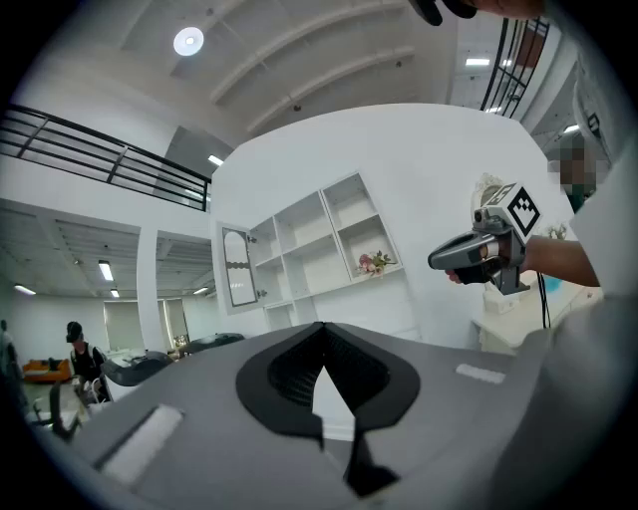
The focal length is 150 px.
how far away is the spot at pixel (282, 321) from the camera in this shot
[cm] 112.9 cm.
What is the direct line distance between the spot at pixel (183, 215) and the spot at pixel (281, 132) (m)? 1.654 m.
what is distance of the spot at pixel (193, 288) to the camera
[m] 4.039 m.
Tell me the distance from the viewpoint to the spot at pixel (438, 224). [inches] 32.8 in.
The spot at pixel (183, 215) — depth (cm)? 156.0 cm.
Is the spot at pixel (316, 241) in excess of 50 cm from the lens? Yes.
